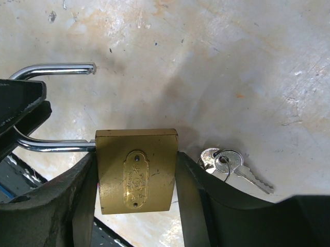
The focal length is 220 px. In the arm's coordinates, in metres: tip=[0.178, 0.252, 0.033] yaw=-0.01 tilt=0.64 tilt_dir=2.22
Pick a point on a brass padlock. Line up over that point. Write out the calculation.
Brass padlock: pixel (136, 177)
Where the gripper would land: (140, 155)
Offset right in the image: about 0.002 m
Offset up in the image: about -0.010 m
Image right, in the arm's axes = (cos(yaw), sin(yaw)) = (cos(-0.01), sin(-0.01)) = (1.000, -0.010)
Image up, in the arm's axes = (-sin(yaw), cos(yaw)) = (0.010, 1.000)
Move = offset right * image right + offset up * image up = 0.002 * (1.000, -0.010) + (-0.010) * (0.010, 1.000) = (0.002, -0.010) m
Target = tip + move = (0.178, 0.252) + (0.002, -0.010) = (0.180, 0.242) m
Distance to move = sqrt(0.002^2 + (-0.010)^2) = 0.010 m
Lined up before moving (within 0.02 m)? 0.010 < 0.02, so yes
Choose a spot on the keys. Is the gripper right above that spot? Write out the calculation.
Keys: pixel (227, 163)
Where the gripper would land: (140, 155)
Offset right in the image: about 0.053 m
Offset up in the image: about -0.003 m
Image right, in the arm's axes = (cos(yaw), sin(yaw)) = (cos(-0.01), sin(-0.01)) = (1.000, -0.010)
Image up, in the arm's axes = (-sin(yaw), cos(yaw)) = (0.010, 1.000)
Move = offset right * image right + offset up * image up = 0.053 * (1.000, -0.010) + (-0.003) * (0.010, 1.000) = (0.053, -0.004) m
Target = tip + move = (0.178, 0.252) + (0.053, -0.004) = (0.231, 0.248) m
Distance to move = sqrt(0.053^2 + (-0.004)^2) = 0.053 m
Lined up (within 0.02 m)? 0.053 >= 0.02, so no
